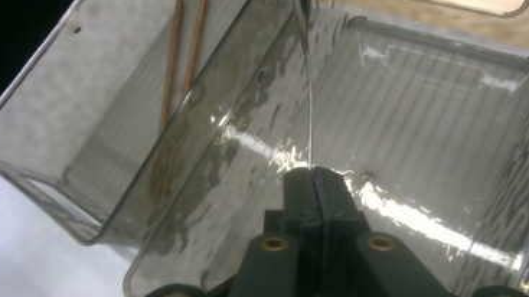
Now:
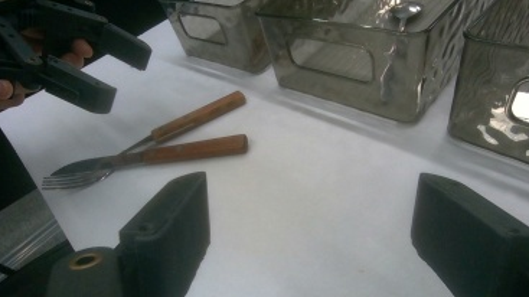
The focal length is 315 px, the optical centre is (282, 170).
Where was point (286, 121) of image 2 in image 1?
out of view
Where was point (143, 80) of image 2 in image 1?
[15, 237]
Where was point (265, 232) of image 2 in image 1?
out of view
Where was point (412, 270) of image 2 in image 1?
out of view
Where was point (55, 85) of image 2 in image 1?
moved
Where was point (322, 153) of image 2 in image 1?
out of view
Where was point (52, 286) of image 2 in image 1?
on the gripper
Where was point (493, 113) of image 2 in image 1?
out of view
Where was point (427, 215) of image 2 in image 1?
on the gripper
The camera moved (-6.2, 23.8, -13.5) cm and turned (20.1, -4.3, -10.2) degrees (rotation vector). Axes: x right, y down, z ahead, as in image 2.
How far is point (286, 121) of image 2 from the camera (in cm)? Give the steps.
Same point in image 1: out of view, so can't triangulate
Depth by eye ~ 28.7 cm
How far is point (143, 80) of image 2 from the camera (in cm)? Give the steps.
Same point in image 1: (15, 237)
Lens distortion: small
With the camera's turn undone = (15, 237) rotated by (-20.1, 4.3, 10.2) degrees = (8, 305)
Disparity in y = 305 - 80 = 225 px
Pixels from centre = 305 - 170 = 135 px
Depth = (focal length * move down - pixels from centre * move ahead) / disparity = (315 * 23.8 - 135 * (-13.5)) / 225 = (7497 - (-1822.5)) / 225 = 9319.5 / 225 = 41.4 cm
